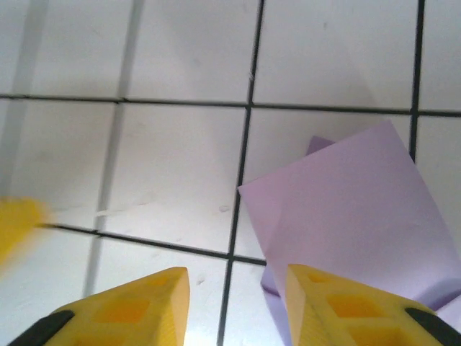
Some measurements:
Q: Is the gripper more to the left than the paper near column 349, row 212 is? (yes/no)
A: Yes
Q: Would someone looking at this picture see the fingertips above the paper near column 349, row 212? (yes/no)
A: No.
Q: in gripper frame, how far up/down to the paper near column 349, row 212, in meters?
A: Shift 0.022 m down.
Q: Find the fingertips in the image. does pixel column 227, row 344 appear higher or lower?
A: Pixel column 227, row 344 is lower in the image.
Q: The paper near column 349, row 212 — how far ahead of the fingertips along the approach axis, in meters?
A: Around 0.073 m to go.
